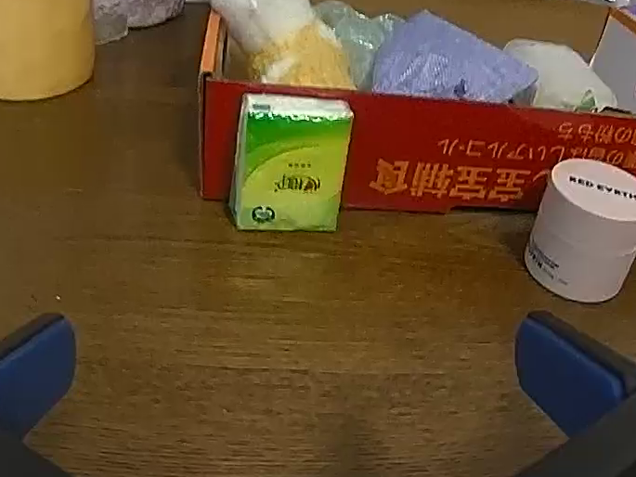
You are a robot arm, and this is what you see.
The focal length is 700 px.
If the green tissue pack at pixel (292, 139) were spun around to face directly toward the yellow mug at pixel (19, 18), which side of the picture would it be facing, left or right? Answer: left
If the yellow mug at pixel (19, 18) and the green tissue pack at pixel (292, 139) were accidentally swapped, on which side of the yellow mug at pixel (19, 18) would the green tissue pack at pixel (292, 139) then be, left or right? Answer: left
